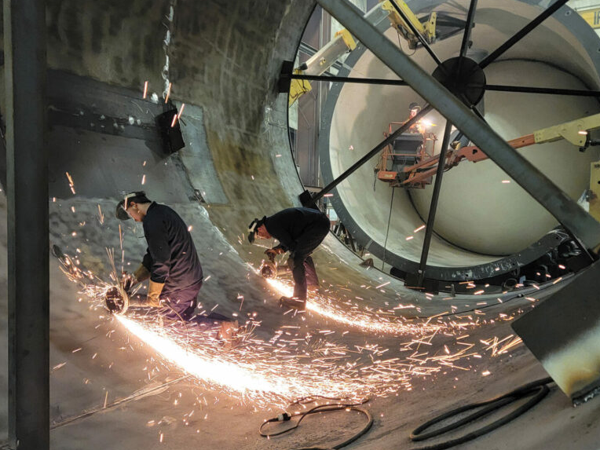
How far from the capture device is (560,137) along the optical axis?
6142mm

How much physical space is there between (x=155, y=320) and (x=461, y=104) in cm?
225

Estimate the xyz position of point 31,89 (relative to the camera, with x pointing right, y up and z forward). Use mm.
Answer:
(-685, 344, 1425)

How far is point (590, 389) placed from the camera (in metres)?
1.27

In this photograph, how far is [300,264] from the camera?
13.2ft

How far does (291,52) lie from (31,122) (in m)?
4.27

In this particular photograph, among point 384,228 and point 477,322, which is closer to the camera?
point 477,322

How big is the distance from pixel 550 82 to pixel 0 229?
6.82 m

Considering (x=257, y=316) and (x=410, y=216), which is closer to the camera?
(x=257, y=316)

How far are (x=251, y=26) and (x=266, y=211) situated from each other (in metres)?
1.58

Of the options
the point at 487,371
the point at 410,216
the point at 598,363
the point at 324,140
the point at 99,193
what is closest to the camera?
the point at 598,363

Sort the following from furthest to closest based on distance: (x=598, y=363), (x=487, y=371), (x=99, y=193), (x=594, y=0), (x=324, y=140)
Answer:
(x=594, y=0)
(x=324, y=140)
(x=99, y=193)
(x=487, y=371)
(x=598, y=363)

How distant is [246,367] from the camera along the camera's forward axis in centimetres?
303

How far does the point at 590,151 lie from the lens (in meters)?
6.97

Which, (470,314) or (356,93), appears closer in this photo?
(470,314)

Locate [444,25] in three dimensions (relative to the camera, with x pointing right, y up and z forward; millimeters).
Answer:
(1810, 2492, 7131)

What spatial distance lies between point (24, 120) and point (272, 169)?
12.8 feet

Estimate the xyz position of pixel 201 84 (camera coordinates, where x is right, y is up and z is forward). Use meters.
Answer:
(-0.80, 1.14, 4.57)

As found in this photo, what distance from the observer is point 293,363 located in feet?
10.4

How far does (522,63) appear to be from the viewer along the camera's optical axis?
7.52 m

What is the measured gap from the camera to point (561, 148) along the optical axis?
7.24 meters

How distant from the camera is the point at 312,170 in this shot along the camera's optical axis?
465 inches

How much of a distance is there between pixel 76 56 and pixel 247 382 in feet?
7.77
